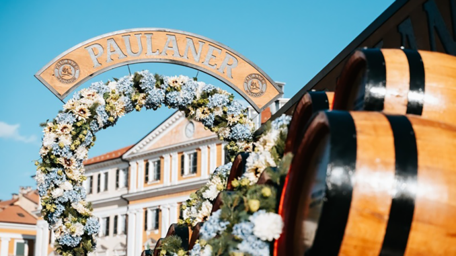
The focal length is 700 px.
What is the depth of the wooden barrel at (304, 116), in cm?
403.1
